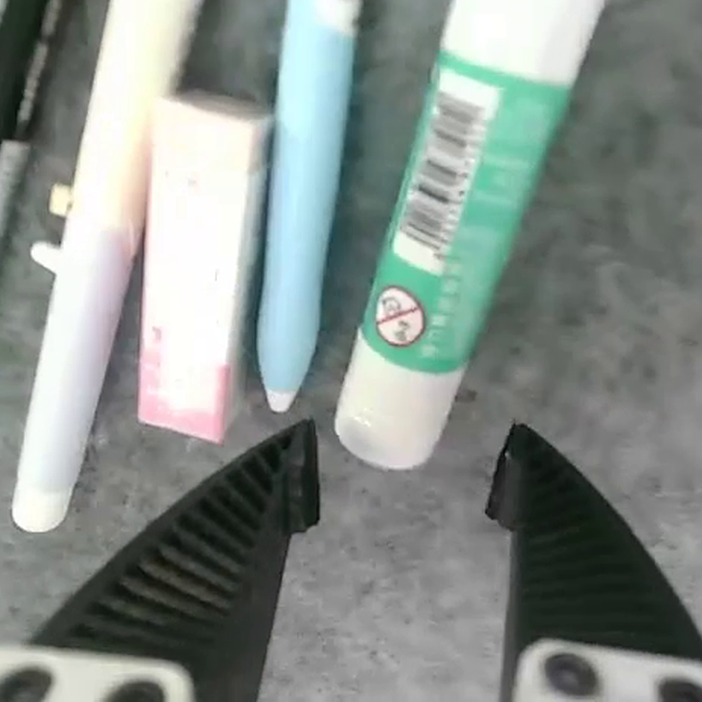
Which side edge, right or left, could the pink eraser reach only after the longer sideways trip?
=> Right
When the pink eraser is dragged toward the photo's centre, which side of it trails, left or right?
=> Left
